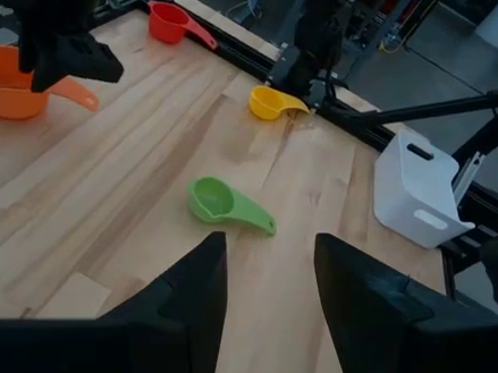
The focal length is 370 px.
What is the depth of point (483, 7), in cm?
484.2
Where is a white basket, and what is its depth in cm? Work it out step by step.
Position in the image: (415, 169)
Opposite edges: (377, 161), (469, 228)
Size in pixels = √((469 - 377)² + (228 - 161)²) = 114 px
Actual size ≈ 19.8 cm
Depth = focal length · actual size / size in pixels = 370 · 19.8 / 114 = 64.3 cm
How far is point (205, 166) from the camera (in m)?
0.535
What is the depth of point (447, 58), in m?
4.285
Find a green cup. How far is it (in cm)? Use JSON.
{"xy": [219, 203], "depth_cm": 47.5}
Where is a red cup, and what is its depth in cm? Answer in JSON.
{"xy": [170, 20], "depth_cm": 71.5}
